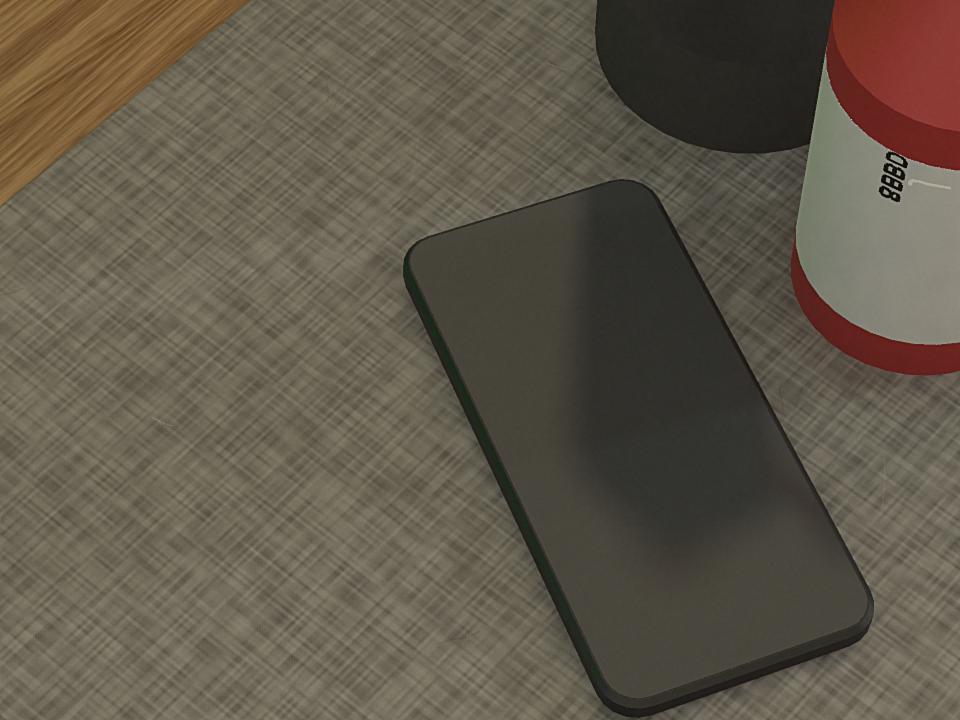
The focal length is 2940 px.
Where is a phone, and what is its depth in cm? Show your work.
Position in the image: (635, 448)
Opposite edges: (507, 502), (758, 384)
Size in the image = √((758 − 507)² + (502 − 384)²) = 277 px
Real size ≈ 7.8 cm
Distance = focal length × real size / size in the image = 2940 × 7.8 / 277 = 82.8 cm
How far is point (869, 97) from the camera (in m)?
0.734
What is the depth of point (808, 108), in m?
0.845
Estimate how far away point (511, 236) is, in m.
0.828
